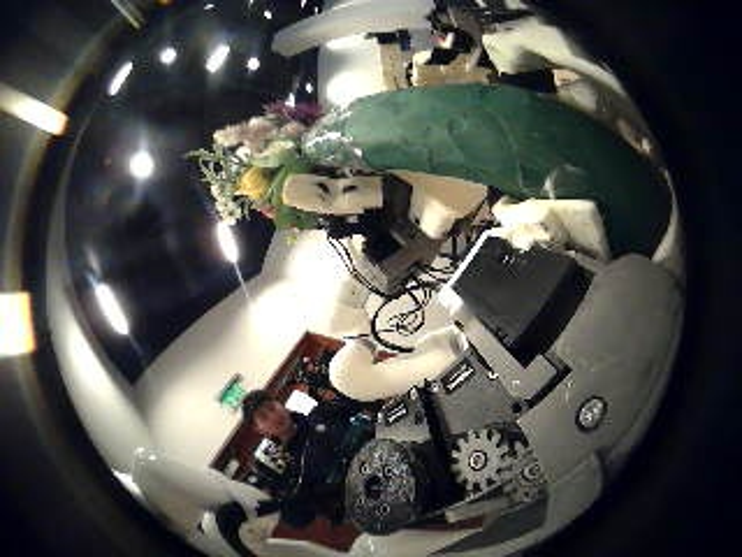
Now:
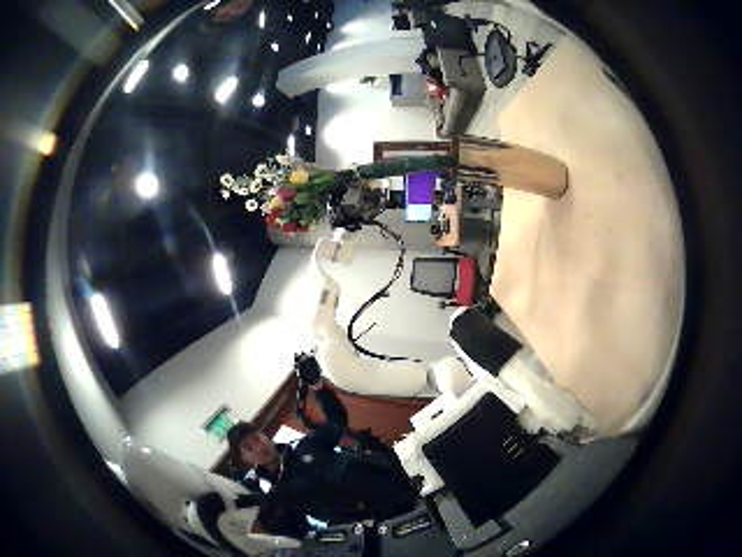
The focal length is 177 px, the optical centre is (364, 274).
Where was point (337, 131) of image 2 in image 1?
[340, 86]
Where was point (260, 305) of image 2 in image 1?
[268, 270]
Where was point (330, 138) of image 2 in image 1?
[333, 93]
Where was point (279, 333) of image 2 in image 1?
[288, 296]
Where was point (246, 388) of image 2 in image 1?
[258, 355]
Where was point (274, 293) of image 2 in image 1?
[283, 255]
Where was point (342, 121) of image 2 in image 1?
[345, 77]
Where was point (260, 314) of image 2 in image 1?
[268, 280]
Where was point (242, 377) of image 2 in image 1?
[253, 344]
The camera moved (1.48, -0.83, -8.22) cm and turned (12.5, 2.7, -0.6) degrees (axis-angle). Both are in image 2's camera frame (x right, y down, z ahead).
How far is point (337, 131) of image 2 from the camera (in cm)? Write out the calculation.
Same point in image 1: (340, 86)
Lens distortion: too large to triangulate
Depth by eye ≈ 371.9 cm
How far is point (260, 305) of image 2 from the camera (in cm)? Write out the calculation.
Same point in image 1: (268, 270)
Lens distortion: too large to triangulate
Depth by eye ≈ 296.9 cm
